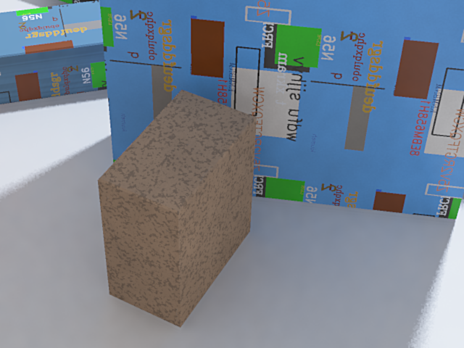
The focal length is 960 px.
What's the z-distance of point [109, 276] from the camera (mm)?
Answer: 461 mm
Depth to the box at [177, 205], please. Use mm.
Answer: 406 mm
Camera-to-point [73, 90] range (mm)?
Answer: 580 mm
What's the distance from my viewpoint to point [335, 14] (mm)?
Answer: 434 mm
